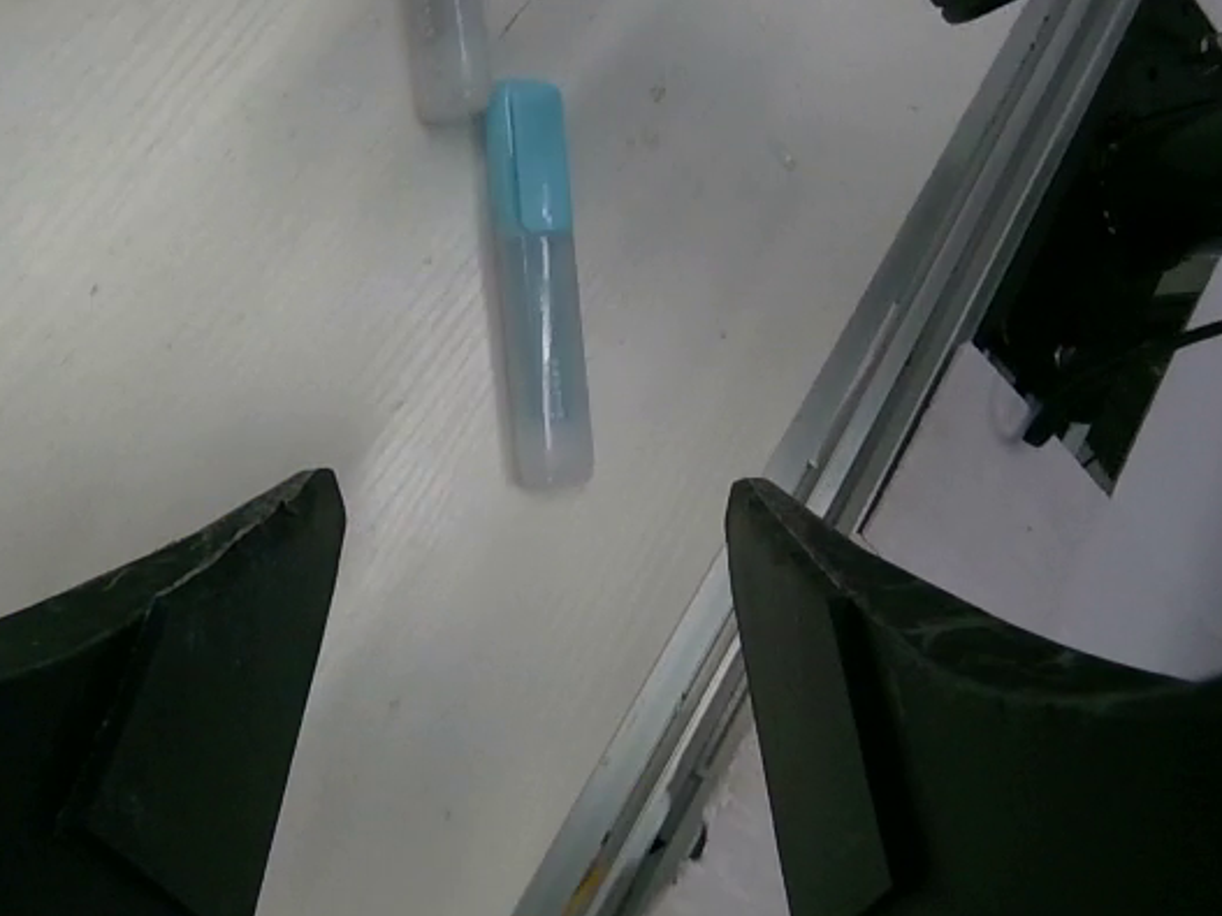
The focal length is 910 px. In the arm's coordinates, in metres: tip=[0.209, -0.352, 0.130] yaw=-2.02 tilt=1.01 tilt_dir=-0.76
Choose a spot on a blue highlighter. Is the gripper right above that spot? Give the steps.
Blue highlighter: at (536, 279)
Where the gripper would land: (363, 474)
Gap right in the image ≈ 0.046 m
Gap up in the image ≈ 0.056 m
Image right, in the arm's axes = (cos(yaw), sin(yaw)) = (cos(-2.02), sin(-2.02)) = (-0.434, -0.901)
Image up, in the arm's axes = (-sin(yaw), cos(yaw)) = (0.901, -0.434)
Move = gap right × image right + gap up × image up = 0.046 × (-0.434, -0.901) + 0.056 × (0.901, -0.434) = (0.030, -0.066) m
New position = tip + move = (0.209, -0.352) + (0.030, -0.066) = (0.239, -0.418) m
Length of the move = √(0.030² + (-0.066)²) = 0.072 m
Lined up (within 0.02 m)? 0.072 ≥ 0.02, so no
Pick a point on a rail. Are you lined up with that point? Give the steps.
Rail: at (903, 379)
Where the gripper would land: (363, 474)
Gap right in the image ≈ 0.202 m
Gap up in the image ≈ 0.032 m
Image right, in the arm's axes = (cos(yaw), sin(yaw)) = (cos(-2.02), sin(-2.02)) = (-0.434, -0.901)
Image up, in the arm's axes = (-sin(yaw), cos(yaw)) = (0.901, -0.434)
Move = gap right × image right + gap up × image up = 0.202 × (-0.434, -0.901) + 0.032 × (0.901, -0.434) = (-0.059, -0.196) m
New position = tip + move = (0.209, -0.352) + (-0.059, -0.196) = (0.150, -0.548) m
Length of the move = √((-0.059)² + (-0.196)²) = 0.205 m
Lined up (within 0.02 m)? 0.205 ≥ 0.02, so no
